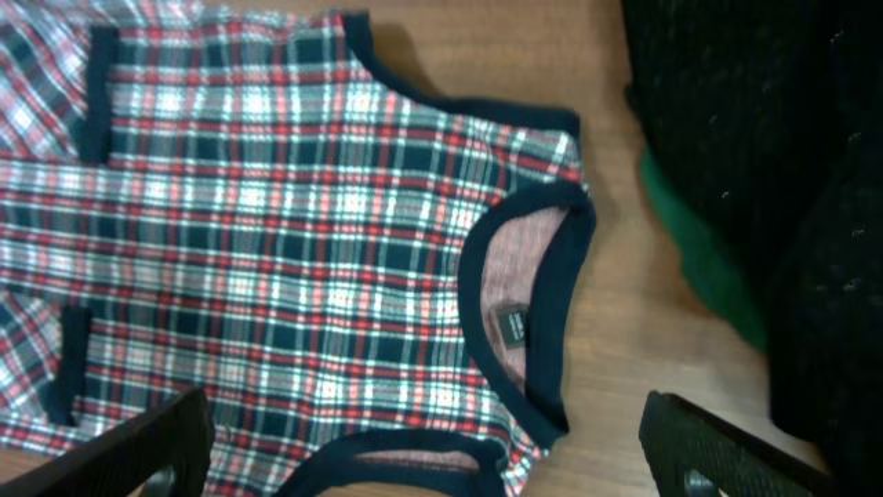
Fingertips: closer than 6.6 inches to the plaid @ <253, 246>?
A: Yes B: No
B
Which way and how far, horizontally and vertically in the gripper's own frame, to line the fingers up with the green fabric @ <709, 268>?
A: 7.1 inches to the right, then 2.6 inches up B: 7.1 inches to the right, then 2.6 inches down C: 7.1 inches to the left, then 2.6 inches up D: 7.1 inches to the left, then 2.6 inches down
B
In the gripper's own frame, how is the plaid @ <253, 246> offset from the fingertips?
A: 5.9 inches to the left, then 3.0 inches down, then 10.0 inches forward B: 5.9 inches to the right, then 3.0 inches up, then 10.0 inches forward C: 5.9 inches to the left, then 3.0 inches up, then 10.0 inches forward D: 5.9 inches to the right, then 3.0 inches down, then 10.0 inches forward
A
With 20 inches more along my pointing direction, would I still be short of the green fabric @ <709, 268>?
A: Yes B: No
B
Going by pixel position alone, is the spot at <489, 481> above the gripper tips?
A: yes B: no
B
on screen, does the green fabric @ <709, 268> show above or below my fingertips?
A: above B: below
A
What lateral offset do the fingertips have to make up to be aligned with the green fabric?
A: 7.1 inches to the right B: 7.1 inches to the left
A
